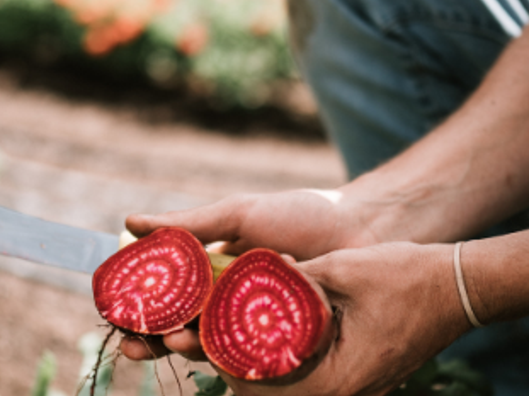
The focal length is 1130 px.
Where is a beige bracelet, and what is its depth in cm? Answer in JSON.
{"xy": [463, 289], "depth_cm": 78.6}
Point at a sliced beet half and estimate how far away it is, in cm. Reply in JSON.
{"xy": [266, 320], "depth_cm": 79.7}
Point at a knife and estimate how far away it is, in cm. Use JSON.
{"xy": [19, 231], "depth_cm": 88.6}
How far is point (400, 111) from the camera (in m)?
1.143
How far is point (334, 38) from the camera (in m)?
1.149
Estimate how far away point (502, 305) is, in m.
0.786
